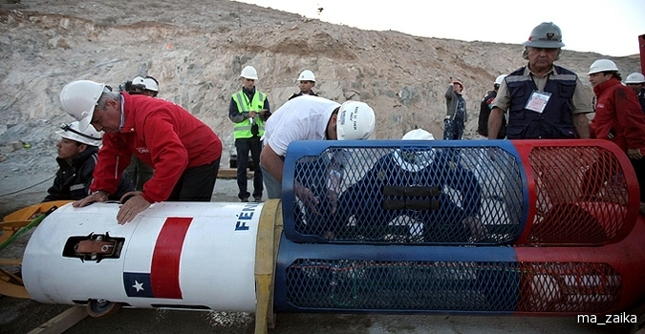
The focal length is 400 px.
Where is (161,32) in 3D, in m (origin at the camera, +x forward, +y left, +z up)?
(13.59, 5.48, 4.56)

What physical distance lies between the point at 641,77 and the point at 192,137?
223 inches

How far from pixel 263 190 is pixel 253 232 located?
3571 millimetres

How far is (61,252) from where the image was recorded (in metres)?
2.17

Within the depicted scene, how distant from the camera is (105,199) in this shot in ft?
8.79

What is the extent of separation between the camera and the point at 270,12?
69.4 ft

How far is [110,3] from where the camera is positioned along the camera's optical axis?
51.8 feet

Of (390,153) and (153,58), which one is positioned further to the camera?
(153,58)

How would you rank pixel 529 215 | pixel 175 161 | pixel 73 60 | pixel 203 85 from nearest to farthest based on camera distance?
pixel 529 215 < pixel 175 161 < pixel 203 85 < pixel 73 60

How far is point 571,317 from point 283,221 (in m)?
1.73

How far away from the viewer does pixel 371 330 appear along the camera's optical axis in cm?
224

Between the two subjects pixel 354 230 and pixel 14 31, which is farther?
pixel 14 31

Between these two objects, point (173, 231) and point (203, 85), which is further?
point (203, 85)

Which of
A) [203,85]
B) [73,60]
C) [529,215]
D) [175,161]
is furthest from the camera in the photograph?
[73,60]

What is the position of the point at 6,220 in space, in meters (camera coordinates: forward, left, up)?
(2.60, 2.05, -0.35)

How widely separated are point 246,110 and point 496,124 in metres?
3.38

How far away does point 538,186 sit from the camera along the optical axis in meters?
1.90

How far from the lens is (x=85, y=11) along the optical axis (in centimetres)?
1422

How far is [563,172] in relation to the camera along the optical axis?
193cm

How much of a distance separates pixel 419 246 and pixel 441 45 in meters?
12.1

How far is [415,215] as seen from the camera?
1972 mm

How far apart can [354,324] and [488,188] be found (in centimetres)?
109

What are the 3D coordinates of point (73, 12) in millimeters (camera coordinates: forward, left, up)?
(13805, 8603, 5324)
